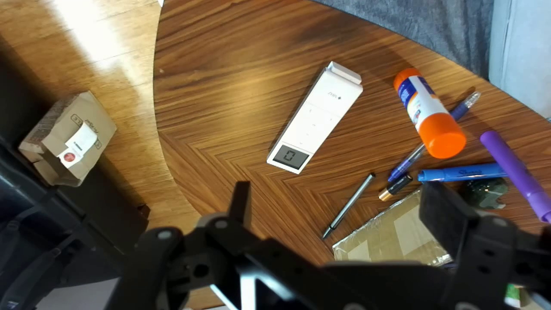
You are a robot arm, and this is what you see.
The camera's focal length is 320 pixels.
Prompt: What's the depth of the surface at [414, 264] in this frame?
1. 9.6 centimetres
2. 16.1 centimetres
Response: 1. 9.6 centimetres

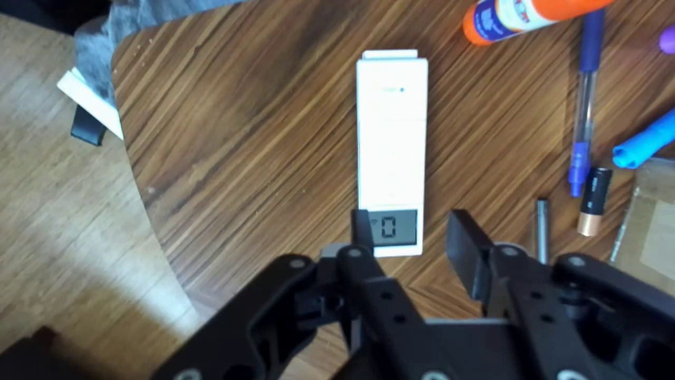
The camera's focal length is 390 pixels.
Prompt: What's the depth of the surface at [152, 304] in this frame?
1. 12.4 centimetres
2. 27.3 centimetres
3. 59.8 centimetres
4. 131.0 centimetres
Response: 4. 131.0 centimetres

